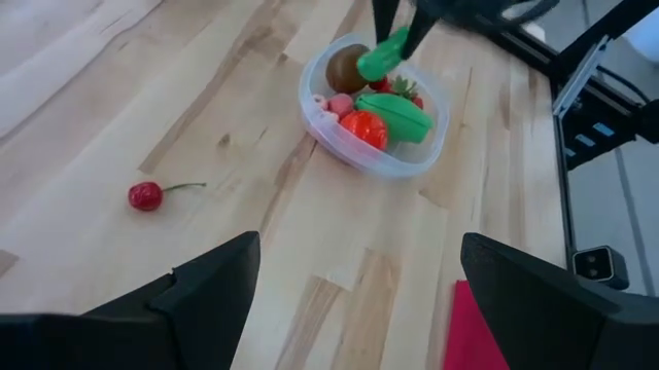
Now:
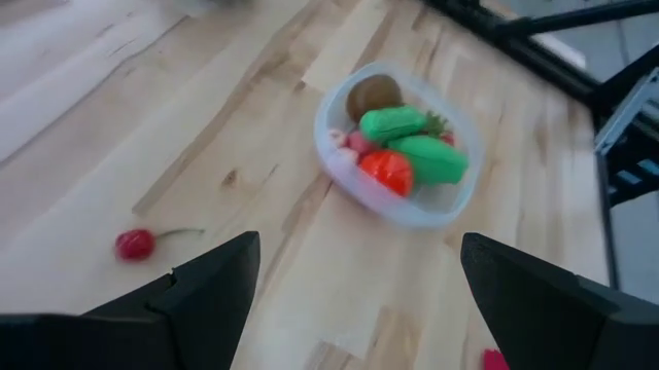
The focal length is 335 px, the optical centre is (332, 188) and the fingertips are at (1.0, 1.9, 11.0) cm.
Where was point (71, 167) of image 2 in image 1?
[79, 131]
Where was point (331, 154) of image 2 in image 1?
[315, 115]
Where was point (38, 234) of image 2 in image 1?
[57, 190]
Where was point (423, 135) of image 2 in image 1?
[395, 97]
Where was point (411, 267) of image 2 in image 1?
[390, 213]
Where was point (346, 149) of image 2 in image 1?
[327, 111]
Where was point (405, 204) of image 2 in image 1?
[382, 157]
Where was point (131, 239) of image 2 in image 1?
[141, 192]
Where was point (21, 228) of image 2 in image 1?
[41, 185]
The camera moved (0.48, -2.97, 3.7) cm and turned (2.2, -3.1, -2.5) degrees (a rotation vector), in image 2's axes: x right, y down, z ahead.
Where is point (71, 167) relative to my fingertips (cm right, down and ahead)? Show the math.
Match in image 1: (79, 131)
Lens distortion: small
With the camera's turn undone = (79, 131) rotated by (-2.2, 3.1, 2.5) degrees = (110, 136)
Shift in x = 110 - 71 = 39 px
Pixels from centre = 110 - 332 = -222 px
Depth = (focal length · move right - pixels from centre · move ahead) / shift = (335 · 0.48 - (-222) · 3.7) / 39 = (160.8 - (-821.4)) / 39 = 982.2 / 39 = 25.2 cm
Right of the camera ≈ -19.9 cm
Down from the camera ≈ -1.7 cm
From the fingertips = (right, down, depth) - fingertips = (-19.9, -1.7, 25.2) - (1.0, 1.9, 11.0) = (-20.9, -3.6, 14.2) cm
Would closing now pinch that exact spot? no
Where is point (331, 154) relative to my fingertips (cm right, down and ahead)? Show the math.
Match in image 1: (315, 115)
Lens distortion: small
With the camera's turn undone = (315, 115) rotated by (-2.2, 3.1, 2.5) degrees = (336, 128)
Shift in y = 128 - 154 = -26 px
Pixels from centre = 128 - 188 = -60 px
Depth = (focal length · move down - pixels from centre · move ahead) / shift = (335 · (-2.97) - (-60) · 3.7) / (-26) = (-994.95 - (-222)) / (-26) = -772.95 / (-26) = 29.7 cm
Right of the camera = (x - centre x) · depth / focal length = (331 - 332) · 29.7 / 335 = -0.1 cm
Down from the camera = (y - centre y) · depth / focal length = (154 - 188) · 29.7 / 335 = -3.0 cm
From the fingertips = (right, down, depth) - fingertips = (-0.1, -3.0, 29.7) - (1.0, 1.9, 11.0) = (-1.1, -4.9, 18.7) cm
Would closing now pinch that exact spot? no
